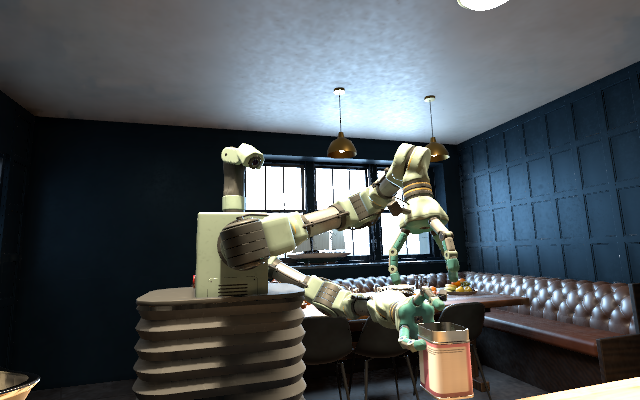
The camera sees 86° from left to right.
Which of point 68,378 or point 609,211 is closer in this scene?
point 609,211

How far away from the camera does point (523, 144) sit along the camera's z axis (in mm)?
3781

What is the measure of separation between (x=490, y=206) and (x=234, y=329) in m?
4.123

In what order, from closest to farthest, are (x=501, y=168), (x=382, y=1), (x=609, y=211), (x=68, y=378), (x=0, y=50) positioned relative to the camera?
(x=382, y=1) < (x=0, y=50) < (x=609, y=211) < (x=68, y=378) < (x=501, y=168)

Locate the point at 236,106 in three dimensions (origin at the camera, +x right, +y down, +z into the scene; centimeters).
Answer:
(-81.6, -91.4, 337.7)

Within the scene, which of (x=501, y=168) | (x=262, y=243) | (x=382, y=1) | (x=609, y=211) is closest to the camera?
(x=262, y=243)

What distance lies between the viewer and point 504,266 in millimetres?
4031

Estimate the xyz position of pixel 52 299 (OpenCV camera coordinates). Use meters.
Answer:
(-2.539, 0.945, 3.281)

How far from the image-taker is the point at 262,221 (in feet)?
2.526

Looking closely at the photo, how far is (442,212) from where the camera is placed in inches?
26.33

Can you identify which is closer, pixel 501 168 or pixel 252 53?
pixel 252 53

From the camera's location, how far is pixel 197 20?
2.119m

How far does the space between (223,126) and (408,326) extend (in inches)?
141.10

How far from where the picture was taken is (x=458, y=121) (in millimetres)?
3958

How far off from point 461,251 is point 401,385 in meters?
2.196

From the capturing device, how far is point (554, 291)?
3179 mm

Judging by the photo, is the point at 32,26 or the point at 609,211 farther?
the point at 609,211

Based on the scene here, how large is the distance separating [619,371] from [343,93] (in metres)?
2.902

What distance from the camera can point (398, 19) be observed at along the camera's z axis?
7.100 feet

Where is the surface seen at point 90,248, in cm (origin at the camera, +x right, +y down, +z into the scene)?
(-227.7, 48.1, 342.9)

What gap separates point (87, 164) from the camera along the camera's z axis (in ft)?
11.587

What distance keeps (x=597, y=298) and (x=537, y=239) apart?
35.02 inches

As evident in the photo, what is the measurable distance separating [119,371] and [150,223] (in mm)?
1449
